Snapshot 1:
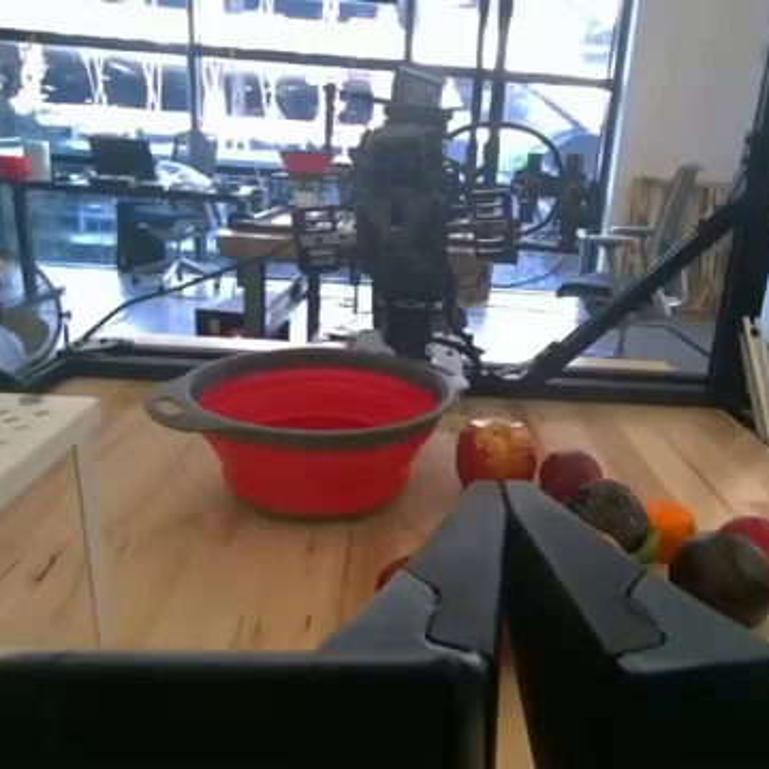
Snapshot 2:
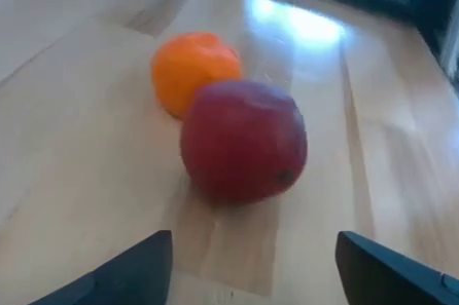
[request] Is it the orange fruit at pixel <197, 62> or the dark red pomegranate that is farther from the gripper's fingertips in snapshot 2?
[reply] The orange fruit
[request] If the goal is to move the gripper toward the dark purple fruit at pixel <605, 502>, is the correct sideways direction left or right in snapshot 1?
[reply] Right
